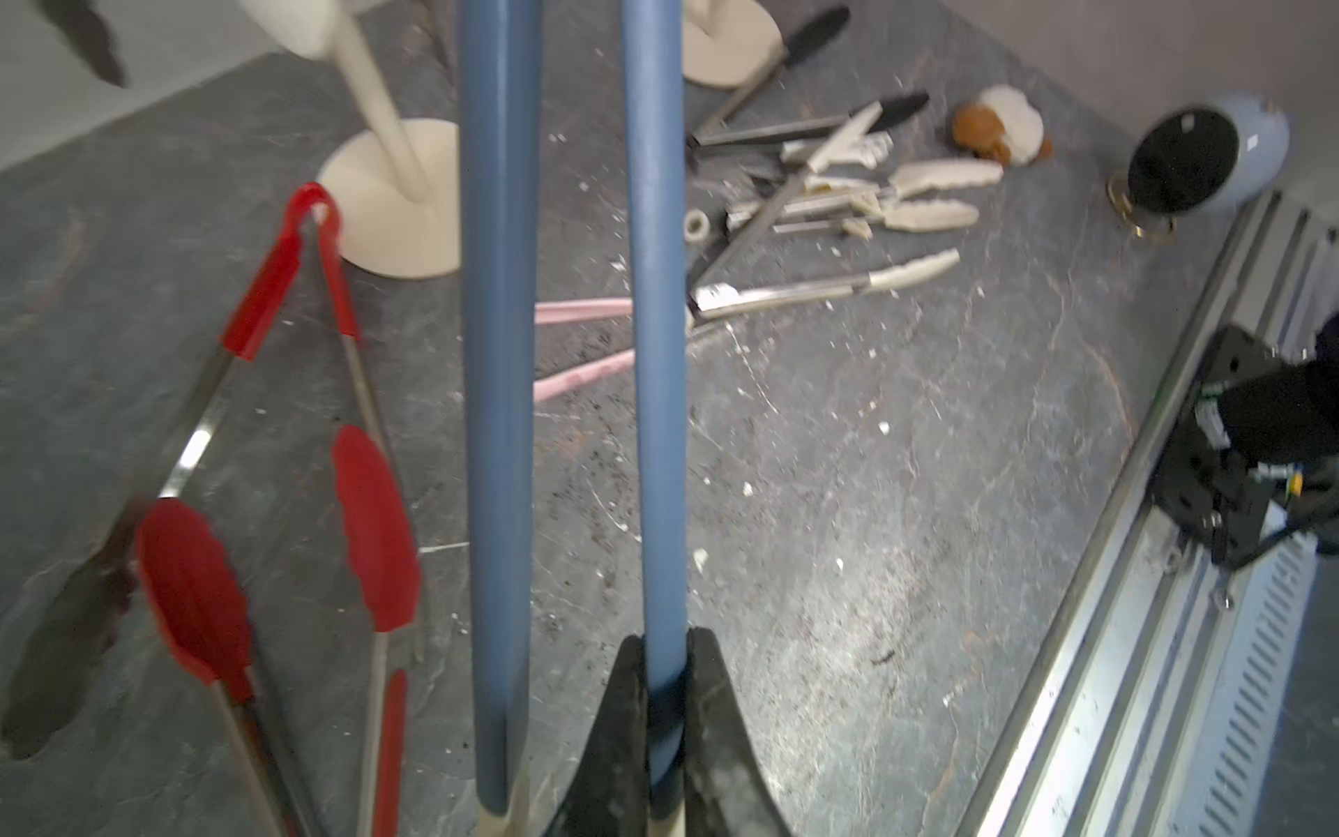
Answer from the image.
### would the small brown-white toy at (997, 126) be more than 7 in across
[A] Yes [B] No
B

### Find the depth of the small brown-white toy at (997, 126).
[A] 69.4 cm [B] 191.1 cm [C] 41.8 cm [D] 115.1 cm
C

